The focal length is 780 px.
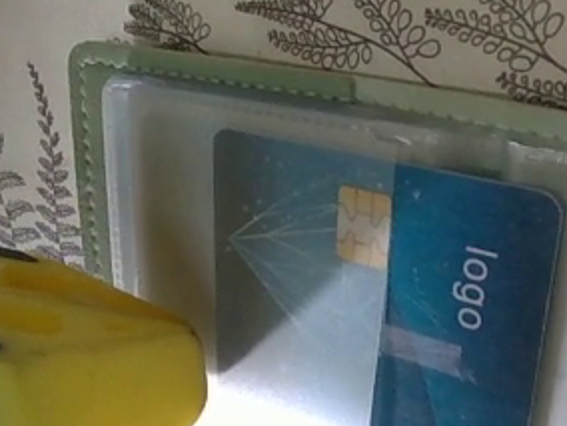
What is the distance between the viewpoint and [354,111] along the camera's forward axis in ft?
0.366

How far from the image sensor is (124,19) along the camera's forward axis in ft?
0.469

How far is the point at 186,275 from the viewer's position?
0.136m

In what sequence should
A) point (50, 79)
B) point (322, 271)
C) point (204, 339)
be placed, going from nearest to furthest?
point (322, 271)
point (204, 339)
point (50, 79)

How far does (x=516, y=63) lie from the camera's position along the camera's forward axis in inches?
3.91

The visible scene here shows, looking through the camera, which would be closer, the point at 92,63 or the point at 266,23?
the point at 266,23

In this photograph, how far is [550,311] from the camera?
0.099 meters

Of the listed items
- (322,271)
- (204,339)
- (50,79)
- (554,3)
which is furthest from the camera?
(50,79)

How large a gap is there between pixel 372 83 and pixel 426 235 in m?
0.024

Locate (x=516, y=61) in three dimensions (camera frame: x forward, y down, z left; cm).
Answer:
(9.9, -1.9, -3.0)

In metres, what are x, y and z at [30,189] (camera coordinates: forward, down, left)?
(0.175, -0.005, 0.056)

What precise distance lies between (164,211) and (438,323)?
53 mm

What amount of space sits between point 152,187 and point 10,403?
48 millimetres

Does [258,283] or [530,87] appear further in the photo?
[258,283]

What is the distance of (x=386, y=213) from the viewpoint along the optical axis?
4.24 inches

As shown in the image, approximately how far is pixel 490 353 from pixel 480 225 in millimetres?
18

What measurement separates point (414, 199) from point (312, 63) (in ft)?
0.094

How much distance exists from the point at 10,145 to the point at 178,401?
0.267ft

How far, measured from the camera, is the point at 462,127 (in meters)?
0.101

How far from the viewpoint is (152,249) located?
140 millimetres

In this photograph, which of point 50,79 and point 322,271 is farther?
point 50,79

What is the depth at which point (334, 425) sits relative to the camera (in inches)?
4.85

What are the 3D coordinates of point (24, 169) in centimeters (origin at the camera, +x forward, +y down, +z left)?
(17.5, -0.9, 5.7)
